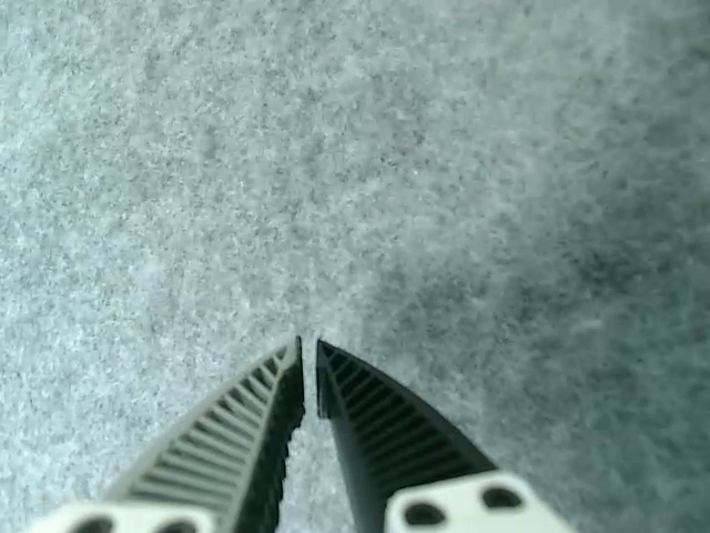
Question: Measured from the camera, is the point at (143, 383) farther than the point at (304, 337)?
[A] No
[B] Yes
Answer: [B]

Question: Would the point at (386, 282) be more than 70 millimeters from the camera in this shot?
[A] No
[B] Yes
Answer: [B]

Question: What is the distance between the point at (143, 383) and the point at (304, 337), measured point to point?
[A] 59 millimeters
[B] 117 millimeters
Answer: [A]

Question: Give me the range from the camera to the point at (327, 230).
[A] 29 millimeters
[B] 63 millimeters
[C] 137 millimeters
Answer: [C]

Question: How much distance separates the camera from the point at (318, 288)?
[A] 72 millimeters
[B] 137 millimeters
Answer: [B]

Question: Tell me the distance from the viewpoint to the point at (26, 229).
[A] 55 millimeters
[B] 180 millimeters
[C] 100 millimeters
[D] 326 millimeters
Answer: [B]

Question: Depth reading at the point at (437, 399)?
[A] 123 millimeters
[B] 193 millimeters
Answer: [A]

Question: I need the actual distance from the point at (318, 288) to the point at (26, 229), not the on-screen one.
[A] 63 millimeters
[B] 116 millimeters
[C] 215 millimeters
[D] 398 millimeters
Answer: [B]

